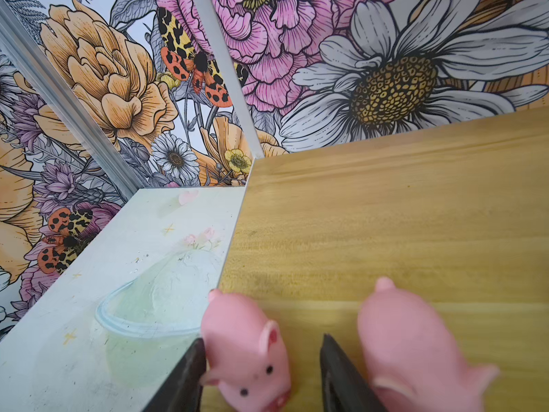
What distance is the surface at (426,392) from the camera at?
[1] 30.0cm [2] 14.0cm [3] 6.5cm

[3] 6.5cm

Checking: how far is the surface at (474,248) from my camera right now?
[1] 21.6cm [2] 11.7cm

[2] 11.7cm

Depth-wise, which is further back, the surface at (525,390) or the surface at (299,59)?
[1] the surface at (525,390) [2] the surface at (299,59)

[2] the surface at (299,59)

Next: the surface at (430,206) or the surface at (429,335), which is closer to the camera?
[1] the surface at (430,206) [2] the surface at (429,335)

[2] the surface at (429,335)

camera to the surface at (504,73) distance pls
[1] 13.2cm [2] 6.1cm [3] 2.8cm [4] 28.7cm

[4] 28.7cm

